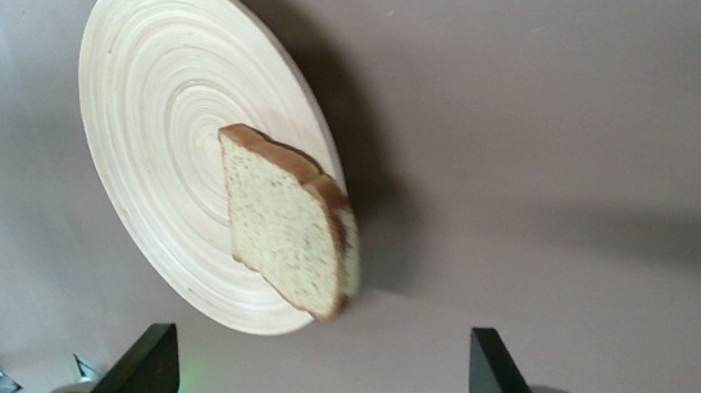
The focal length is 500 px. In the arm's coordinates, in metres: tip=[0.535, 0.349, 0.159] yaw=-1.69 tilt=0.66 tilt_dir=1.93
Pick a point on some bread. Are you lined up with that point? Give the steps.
Bread: pixel (294, 225)
Where the gripper would land, going straight down: (496, 167)
Error right in the picture ~ -0.107 m
Error up in the picture ~ -0.045 m
Picture right, in the arm's axes = (cos(yaw), sin(yaw)) = (cos(-1.69), sin(-1.69)) = (-0.119, -0.993)
Picture up, in the arm's axes = (-sin(yaw), cos(yaw)) = (0.993, -0.119)
Move = error right * picture right + error up * picture up = -0.107 * (-0.119, -0.993) + (-0.045) * (0.993, -0.119) = (-0.032, 0.112) m
New position = tip + move = (0.535, 0.349) + (-0.032, 0.112) = (0.503, 0.461) m
Distance to move = sqrt((-0.032)**2 + 0.112**2) = 0.116 m
Lined up (within 0.02 m)? 0.116 >= 0.02, so no
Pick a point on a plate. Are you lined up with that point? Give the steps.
Plate: pixel (180, 64)
Where the gripper would land, going straight down: (496, 167)
Error right in the picture ~ -0.246 m
Error up in the picture ~ 0.037 m
Picture right, in the arm's axes = (cos(yaw), sin(yaw)) = (cos(-1.69), sin(-1.69)) = (-0.119, -0.993)
Picture up, in the arm's axes = (-sin(yaw), cos(yaw)) = (0.993, -0.119)
Move = error right * picture right + error up * picture up = -0.246 * (-0.119, -0.993) + 0.037 * (0.993, -0.119) = (0.066, 0.240) m
New position = tip + move = (0.535, 0.349) + (0.066, 0.240) = (0.601, 0.589) m
Distance to move = sqrt(0.066**2 + 0.240**2) = 0.249 m
Lined up (within 0.02 m)? 0.249 >= 0.02, so no
